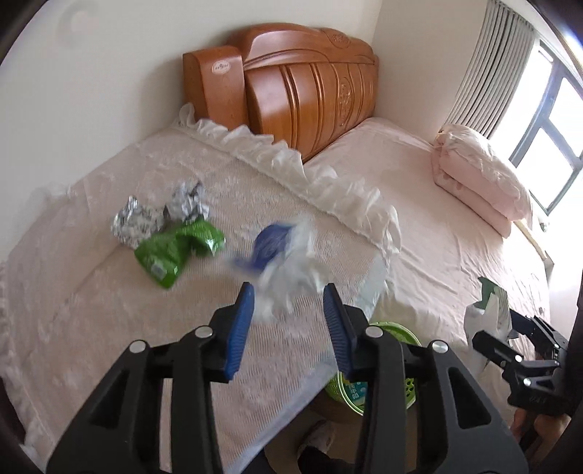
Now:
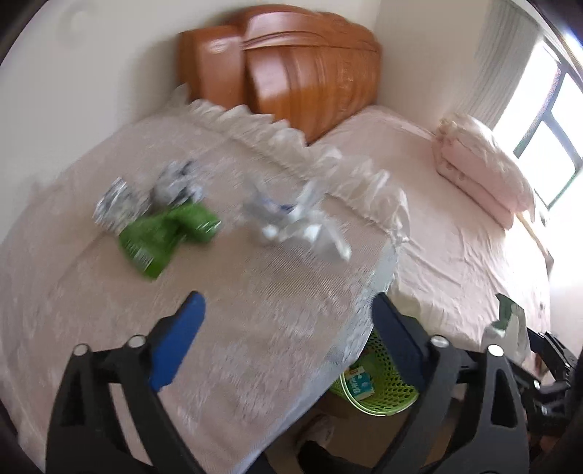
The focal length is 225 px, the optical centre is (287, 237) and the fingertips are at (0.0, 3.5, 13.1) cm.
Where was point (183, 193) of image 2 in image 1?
[193, 212]
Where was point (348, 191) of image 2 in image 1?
[342, 209]
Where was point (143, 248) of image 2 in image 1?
[158, 261]
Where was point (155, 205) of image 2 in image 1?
[168, 222]
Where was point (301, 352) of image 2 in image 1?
[298, 352]
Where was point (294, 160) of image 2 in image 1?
[293, 181]
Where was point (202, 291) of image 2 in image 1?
[211, 299]
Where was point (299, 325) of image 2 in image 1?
[296, 328]
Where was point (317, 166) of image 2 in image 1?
[314, 185]
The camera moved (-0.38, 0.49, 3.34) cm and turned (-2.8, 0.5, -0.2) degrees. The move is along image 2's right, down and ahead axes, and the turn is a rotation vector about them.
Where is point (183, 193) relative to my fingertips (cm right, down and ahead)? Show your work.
Match in image 1: (193, 212)
Lens distortion: small
Without the rotation = (193, 212) rotated by (2.8, -0.5, 0.2) degrees = (190, 200)
Disparity in x = 190 − 183 = 7 px, too small to triangulate
Depth by eye ≈ 23.3 cm
Right of the camera ≈ -11.8 cm
Down from the camera ≈ -5.0 cm
Offset = (right, down, depth) − fingertips = (-11.8, -5.0, 23.3) − (0.0, 3.5, 13.1) = (-11.8, -8.5, 10.2) cm
Would closing now pinch that exact spot? no
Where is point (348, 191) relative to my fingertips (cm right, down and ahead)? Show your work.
Match in image 1: (342, 209)
Lens distortion: small
Without the rotation = (342, 209) rotated by (2.8, -0.5, 0.2) degrees = (340, 198)
Disparity in x = 340 − 348 = -8 px, too small to triangulate
Depth by eye ≈ 30.3 cm
Right of the camera ≈ 8.6 cm
Down from the camera ≈ -6.5 cm
Offset = (right, down, depth) − fingertips = (8.6, -6.5, 30.3) − (0.0, 3.5, 13.1) = (8.6, -10.0, 17.2) cm
Would closing now pinch that exact spot? no
